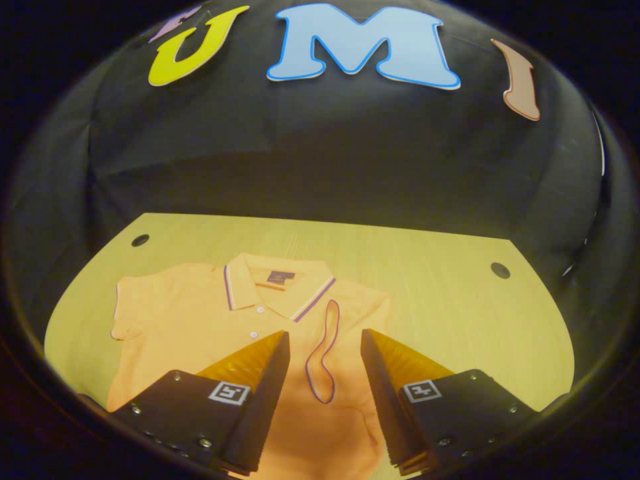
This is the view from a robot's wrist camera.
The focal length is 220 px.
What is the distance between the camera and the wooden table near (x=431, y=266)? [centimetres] 35.3 centimetres
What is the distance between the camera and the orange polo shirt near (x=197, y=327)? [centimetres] 22.6 centimetres
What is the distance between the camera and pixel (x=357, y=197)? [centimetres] 42.6 centimetres
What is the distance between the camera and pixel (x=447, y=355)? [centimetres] 20.2 centimetres
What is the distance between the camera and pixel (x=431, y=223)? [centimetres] 44.1 centimetres
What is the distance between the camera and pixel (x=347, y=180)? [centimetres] 40.5 centimetres
